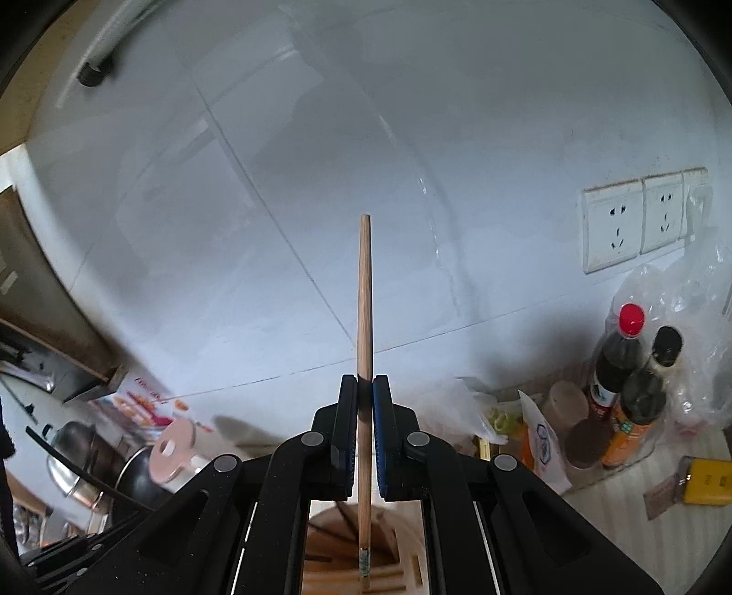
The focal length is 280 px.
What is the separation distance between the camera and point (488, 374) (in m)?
0.29

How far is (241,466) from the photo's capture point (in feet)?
0.22

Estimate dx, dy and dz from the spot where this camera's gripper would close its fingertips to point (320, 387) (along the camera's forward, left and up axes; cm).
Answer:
(19.9, 5.1, -5.3)

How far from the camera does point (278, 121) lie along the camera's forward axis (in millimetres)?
145

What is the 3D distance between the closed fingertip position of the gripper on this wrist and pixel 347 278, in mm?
115

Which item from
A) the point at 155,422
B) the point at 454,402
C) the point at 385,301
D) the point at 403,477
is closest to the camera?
the point at 403,477

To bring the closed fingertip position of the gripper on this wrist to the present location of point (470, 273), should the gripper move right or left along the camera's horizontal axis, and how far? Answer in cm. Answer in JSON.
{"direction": "right", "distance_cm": 8.6}

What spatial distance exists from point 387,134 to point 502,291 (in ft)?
0.51

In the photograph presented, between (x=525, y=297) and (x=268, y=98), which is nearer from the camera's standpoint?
(x=268, y=98)

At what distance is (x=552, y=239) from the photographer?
0.596 ft

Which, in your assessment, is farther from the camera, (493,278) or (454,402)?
(454,402)

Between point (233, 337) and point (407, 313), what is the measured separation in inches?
7.31

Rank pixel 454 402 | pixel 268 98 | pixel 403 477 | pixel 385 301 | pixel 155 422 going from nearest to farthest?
pixel 403 477, pixel 268 98, pixel 385 301, pixel 454 402, pixel 155 422

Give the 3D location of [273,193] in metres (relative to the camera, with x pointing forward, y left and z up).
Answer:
(0.180, 0.062, 0.084)

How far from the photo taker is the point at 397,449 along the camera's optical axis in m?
0.08

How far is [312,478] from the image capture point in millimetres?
65

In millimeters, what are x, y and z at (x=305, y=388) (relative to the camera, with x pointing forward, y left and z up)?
(332, 69, -93)

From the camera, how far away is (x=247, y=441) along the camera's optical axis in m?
0.48

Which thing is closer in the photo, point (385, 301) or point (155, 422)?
point (385, 301)

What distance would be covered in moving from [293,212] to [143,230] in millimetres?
158

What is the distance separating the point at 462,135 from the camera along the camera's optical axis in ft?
0.47

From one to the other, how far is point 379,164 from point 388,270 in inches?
3.28

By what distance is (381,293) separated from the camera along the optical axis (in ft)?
0.76

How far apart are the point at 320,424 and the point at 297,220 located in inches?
5.98

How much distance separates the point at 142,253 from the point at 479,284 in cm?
32.2

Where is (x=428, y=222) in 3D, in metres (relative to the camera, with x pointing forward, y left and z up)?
(0.187, -0.047, 0.064)

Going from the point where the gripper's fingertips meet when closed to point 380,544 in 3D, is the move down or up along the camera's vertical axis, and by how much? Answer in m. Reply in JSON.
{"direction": "down", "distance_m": 0.161}
